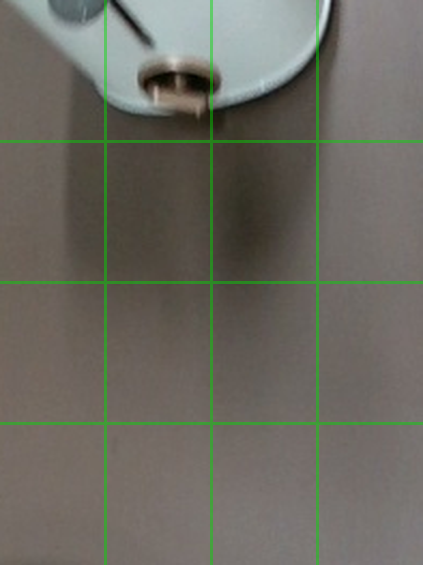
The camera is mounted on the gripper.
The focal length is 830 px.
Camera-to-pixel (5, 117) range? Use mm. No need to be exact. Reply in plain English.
Close to 484 millimetres.

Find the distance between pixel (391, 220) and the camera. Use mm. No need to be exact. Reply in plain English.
Somewhere near 381 millimetres.

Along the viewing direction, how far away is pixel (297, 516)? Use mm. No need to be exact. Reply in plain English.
364 millimetres, roughly.

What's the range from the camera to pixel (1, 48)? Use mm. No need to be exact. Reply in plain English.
Its depth is about 499 millimetres.

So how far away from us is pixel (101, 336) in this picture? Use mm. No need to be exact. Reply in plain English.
424 millimetres.

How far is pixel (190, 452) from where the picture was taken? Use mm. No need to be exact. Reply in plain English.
Somewhere near 390 millimetres.

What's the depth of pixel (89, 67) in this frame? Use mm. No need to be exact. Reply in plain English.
That's 401 millimetres.

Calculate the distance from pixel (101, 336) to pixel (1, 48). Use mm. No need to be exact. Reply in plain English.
It comes to 194 millimetres.

